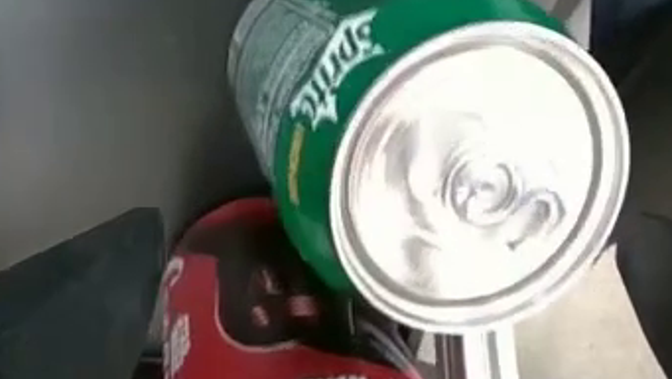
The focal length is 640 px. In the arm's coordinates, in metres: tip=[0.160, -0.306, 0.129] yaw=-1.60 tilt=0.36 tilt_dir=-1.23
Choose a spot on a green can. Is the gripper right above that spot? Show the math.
Green can: pixel (432, 111)
Going straight down, the gripper lands at: (390, 238)
Offset right in the image ≈ 0.006 m
Offset up in the image ≈ 0.022 m
Image right, in the arm's axes = (cos(yaw), sin(yaw)) = (cos(-1.60), sin(-1.60)) = (-0.029, -1.000)
Image up, in the arm's axes = (-sin(yaw), cos(yaw)) = (1.000, -0.029)
Move = offset right × image right + offset up × image up = 0.006 × (-0.029, -1.000) + 0.022 × (1.000, -0.029) = (0.022, -0.007) m
New position = tip + move = (0.160, -0.306) + (0.022, -0.007) = (0.182, -0.313) m
Length of the move = √(0.022² + (-0.007)²) = 0.023 m
Lined up (within 0.02 m)? 0.023 ≥ 0.02, so no
